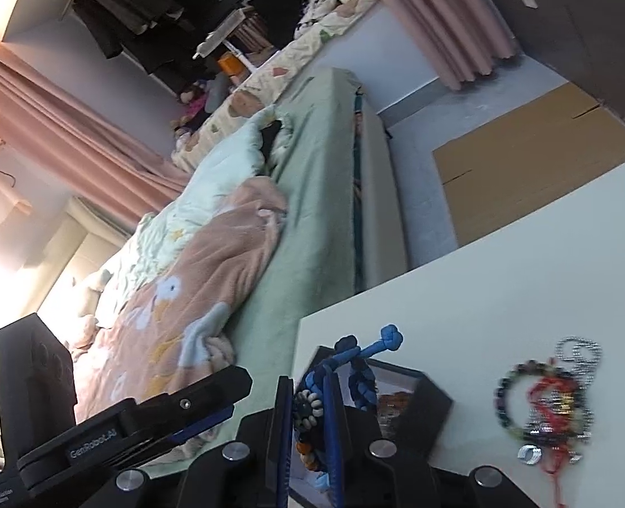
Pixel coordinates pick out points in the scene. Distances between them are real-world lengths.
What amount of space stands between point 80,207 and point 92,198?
0.568 feet

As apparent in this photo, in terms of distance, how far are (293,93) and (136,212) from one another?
138.2 centimetres

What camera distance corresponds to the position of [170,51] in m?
1.880

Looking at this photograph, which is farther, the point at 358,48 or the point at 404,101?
the point at 404,101

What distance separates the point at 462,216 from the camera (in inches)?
39.09

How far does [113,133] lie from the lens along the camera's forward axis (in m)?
1.815

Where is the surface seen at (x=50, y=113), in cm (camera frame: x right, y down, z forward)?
(-160.6, -94.3, 157.3)

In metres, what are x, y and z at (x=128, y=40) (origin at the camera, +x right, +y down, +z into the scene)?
(-1.118, -1.381, 1.643)

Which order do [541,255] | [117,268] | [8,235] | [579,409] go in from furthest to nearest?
[8,235] > [117,268] > [541,255] > [579,409]

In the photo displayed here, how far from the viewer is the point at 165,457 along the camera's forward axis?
40.8 centimetres

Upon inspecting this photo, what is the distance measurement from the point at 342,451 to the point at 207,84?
2.885 m

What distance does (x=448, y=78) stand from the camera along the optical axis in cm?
136.0

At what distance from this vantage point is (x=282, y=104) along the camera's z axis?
1608 mm

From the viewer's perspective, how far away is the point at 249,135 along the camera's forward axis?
0.958m

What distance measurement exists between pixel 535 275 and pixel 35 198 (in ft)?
9.360

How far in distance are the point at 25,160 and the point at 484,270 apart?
2994mm

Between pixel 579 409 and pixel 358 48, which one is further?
pixel 358 48

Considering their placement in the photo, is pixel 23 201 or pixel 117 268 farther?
pixel 23 201

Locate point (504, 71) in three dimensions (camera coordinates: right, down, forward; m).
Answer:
(0.905, -0.899, 1.305)

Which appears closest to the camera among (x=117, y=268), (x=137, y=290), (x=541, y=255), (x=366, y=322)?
(x=541, y=255)

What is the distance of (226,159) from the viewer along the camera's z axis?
38.12 inches

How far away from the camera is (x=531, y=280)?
242mm

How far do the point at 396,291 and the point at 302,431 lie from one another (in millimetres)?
245
